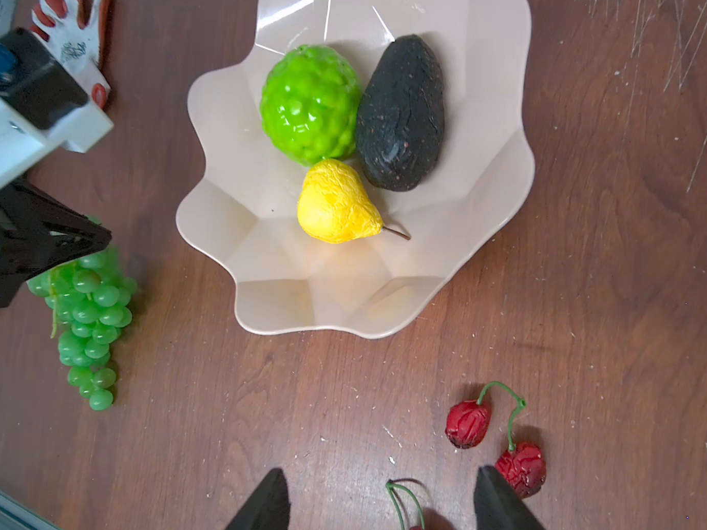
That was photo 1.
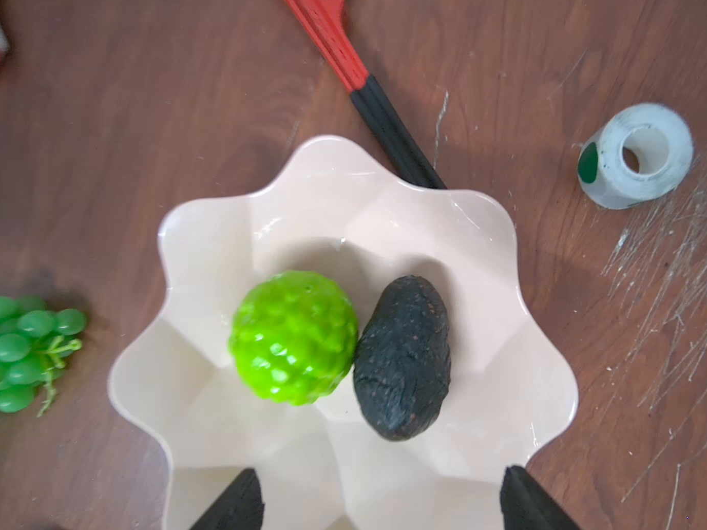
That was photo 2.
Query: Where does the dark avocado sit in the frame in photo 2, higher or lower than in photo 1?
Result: Lower
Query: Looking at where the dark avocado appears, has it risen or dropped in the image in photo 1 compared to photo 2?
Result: Risen
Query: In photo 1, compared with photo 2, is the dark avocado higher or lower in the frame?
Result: Higher
